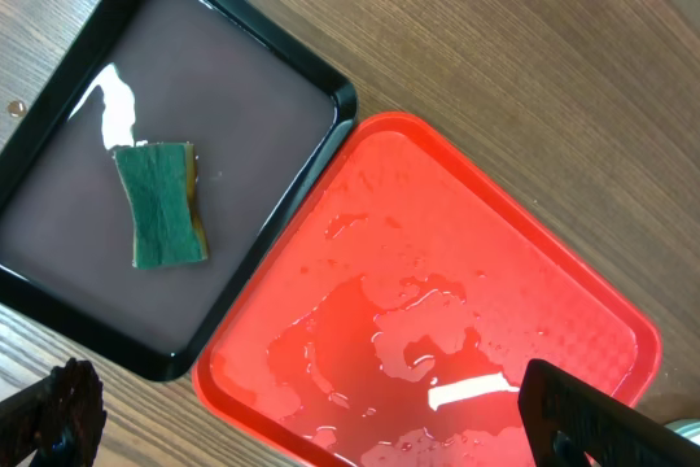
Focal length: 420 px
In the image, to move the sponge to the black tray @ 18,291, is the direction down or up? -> down
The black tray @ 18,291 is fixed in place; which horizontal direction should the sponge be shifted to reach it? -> left
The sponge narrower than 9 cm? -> yep
